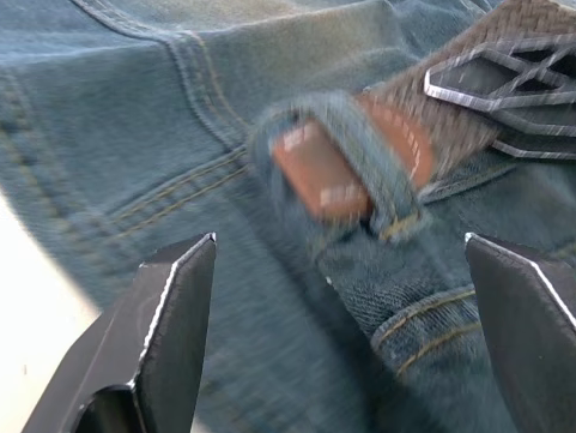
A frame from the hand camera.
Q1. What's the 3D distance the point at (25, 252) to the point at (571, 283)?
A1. Looks like 119 mm.

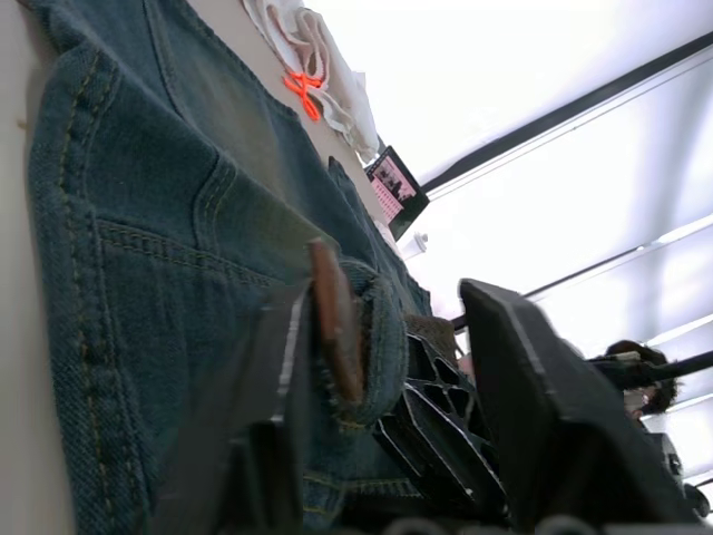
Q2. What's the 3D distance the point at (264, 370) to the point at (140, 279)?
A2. Looks like 83 mm.

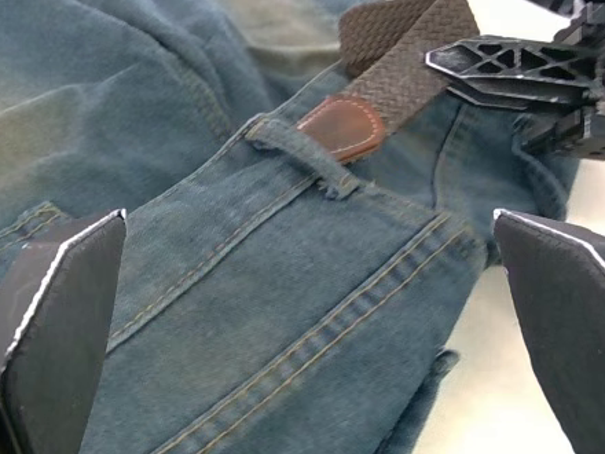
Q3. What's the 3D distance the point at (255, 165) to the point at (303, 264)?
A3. Looks like 55 mm.

